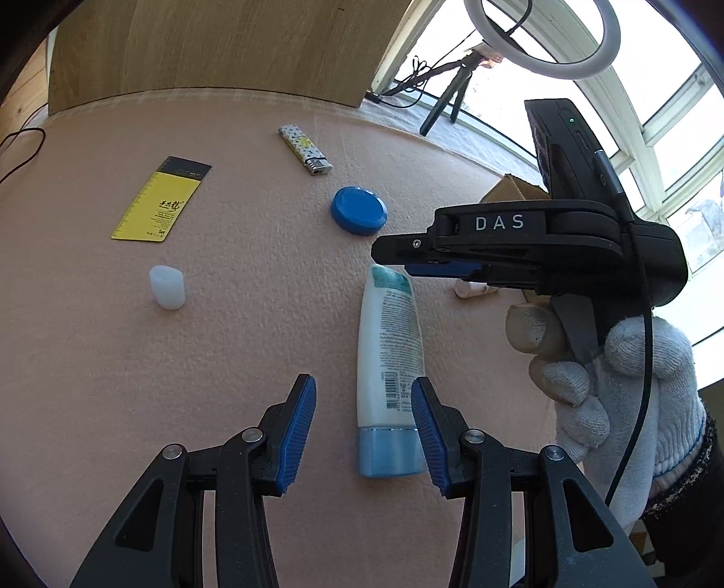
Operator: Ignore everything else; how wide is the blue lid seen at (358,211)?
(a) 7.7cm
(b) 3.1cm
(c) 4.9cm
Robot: (c)
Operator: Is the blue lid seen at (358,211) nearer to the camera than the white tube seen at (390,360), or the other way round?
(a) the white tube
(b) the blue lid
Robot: (a)
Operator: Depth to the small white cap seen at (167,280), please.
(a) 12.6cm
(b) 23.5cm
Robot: (a)
